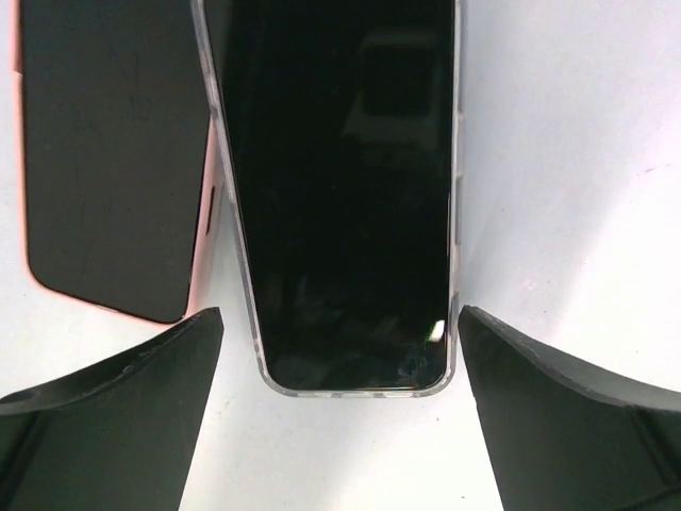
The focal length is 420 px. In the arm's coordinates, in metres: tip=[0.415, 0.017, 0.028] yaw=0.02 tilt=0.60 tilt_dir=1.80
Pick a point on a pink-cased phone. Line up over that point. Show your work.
Pink-cased phone: pixel (204, 233)
Going straight down, the gripper lands at: (338, 308)
Offset right in the picture ~ -0.048 m
Offset up in the picture ~ 0.027 m
Picture right, in the arm's axes = (cos(yaw), sin(yaw)) = (cos(0.02), sin(0.02)) = (1.000, 0.020)
Picture up, in the arm's axes = (-sin(yaw), cos(yaw)) = (-0.020, 1.000)
Move = offset right * picture right + offset up * picture up = -0.048 * (1.000, 0.020) + 0.027 * (-0.020, 1.000) = (-0.049, 0.026) m
Target = tip + move = (0.415, 0.017) + (-0.049, 0.026) = (0.366, 0.043) m
Length of the move = sqrt((-0.049)**2 + 0.026**2) = 0.055 m
Lined up already (within 0.02 m)? 0.055 >= 0.02, so no
